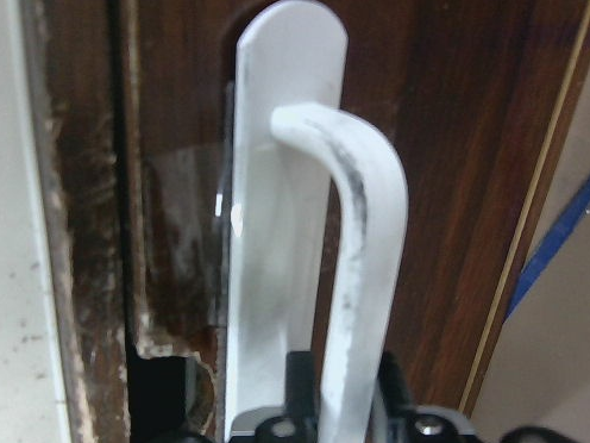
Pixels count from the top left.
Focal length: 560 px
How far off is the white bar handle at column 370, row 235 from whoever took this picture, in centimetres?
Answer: 11.3 centimetres
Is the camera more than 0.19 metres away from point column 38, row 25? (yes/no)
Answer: No
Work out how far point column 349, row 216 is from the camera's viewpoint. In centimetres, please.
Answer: 11.3 centimetres
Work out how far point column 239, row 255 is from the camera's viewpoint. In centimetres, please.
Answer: 13.2 centimetres
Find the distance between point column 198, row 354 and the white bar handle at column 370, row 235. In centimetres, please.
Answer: 5.8 centimetres
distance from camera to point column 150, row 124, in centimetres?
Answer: 11.0 centimetres
